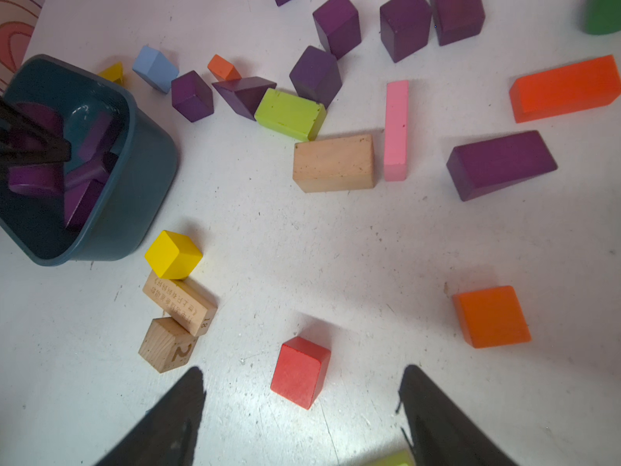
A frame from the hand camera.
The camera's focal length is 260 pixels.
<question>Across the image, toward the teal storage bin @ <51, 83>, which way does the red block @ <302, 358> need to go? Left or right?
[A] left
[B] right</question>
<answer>[A]</answer>
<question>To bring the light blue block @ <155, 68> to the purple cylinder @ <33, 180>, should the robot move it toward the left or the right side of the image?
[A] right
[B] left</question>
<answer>[B]</answer>
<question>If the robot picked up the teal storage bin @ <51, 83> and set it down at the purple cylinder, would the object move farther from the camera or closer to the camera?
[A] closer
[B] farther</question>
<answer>[A]</answer>
